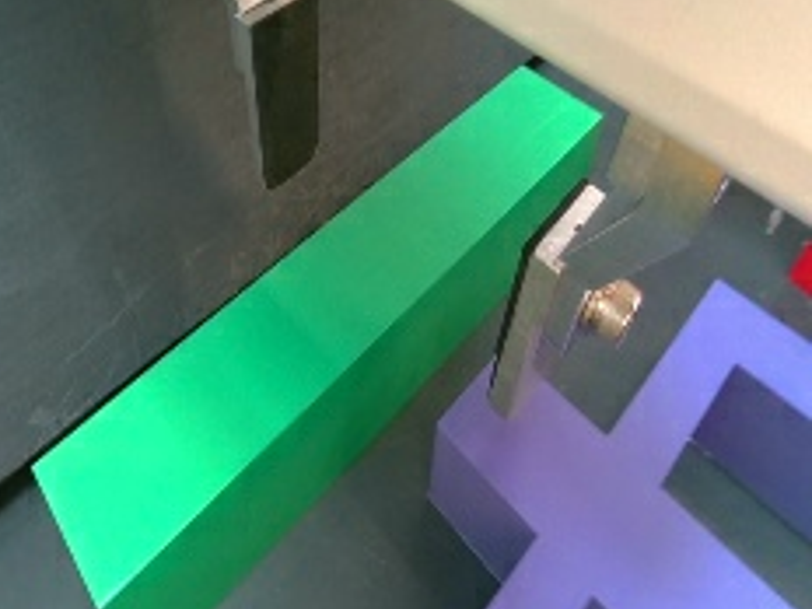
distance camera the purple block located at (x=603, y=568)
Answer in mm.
125 millimetres.
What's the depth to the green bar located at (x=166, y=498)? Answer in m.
0.129 metres.
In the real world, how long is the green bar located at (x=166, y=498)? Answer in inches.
7.7 inches.
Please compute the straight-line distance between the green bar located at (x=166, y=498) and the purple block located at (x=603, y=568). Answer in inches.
4.0 inches.
